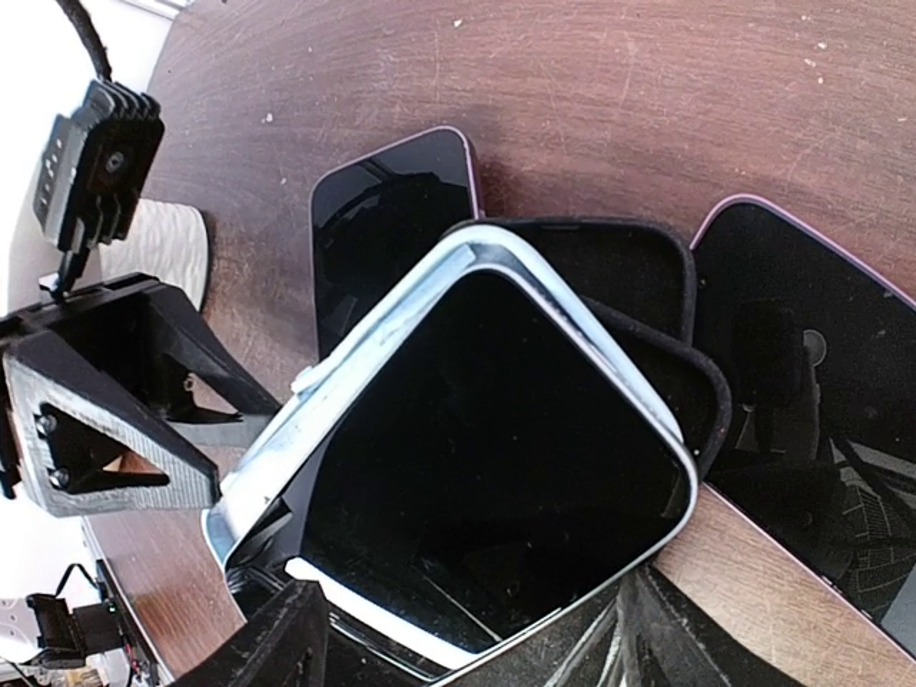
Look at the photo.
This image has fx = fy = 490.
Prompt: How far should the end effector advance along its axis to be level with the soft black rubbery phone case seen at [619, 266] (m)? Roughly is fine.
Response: About 0.06 m along the axis.

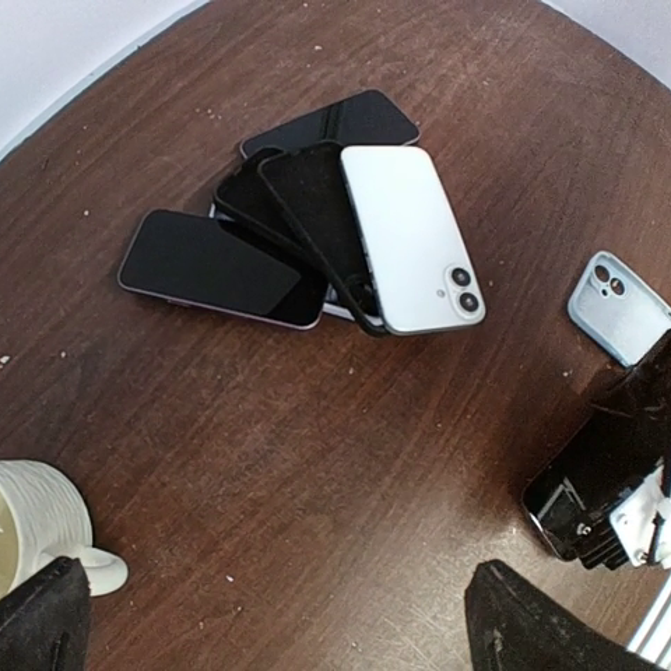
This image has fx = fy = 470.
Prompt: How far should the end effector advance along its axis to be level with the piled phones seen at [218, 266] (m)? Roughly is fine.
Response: About 0.25 m along the axis.

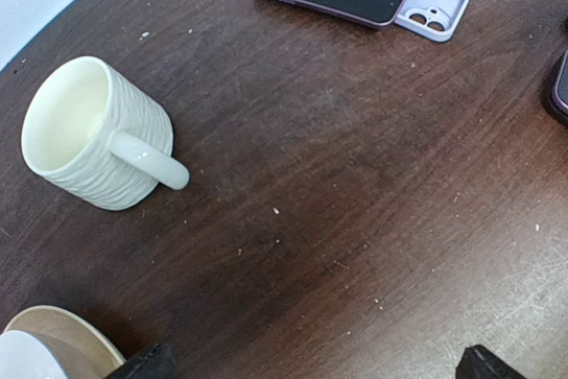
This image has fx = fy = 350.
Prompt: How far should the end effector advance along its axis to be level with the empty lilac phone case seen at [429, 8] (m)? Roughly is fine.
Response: About 0.26 m along the axis.

